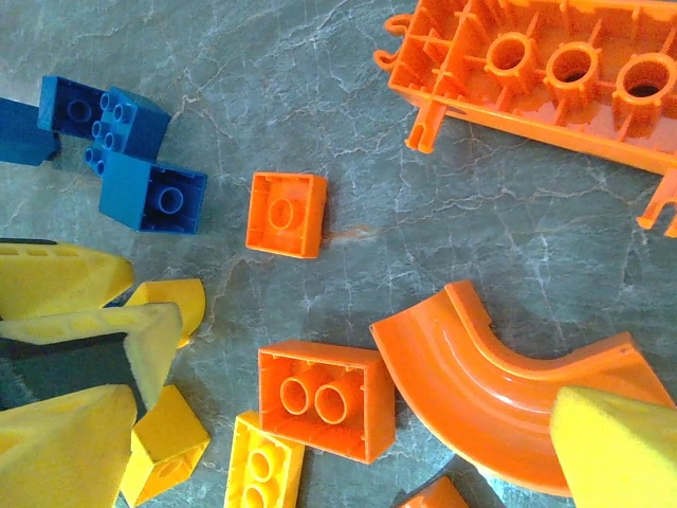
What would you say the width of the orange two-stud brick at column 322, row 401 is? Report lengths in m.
0.035 metres
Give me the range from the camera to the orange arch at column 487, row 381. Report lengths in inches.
4.7 inches
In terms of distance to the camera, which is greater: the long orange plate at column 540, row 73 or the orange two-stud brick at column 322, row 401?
The orange two-stud brick
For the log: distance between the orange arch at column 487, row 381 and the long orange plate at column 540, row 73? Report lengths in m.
0.087 metres
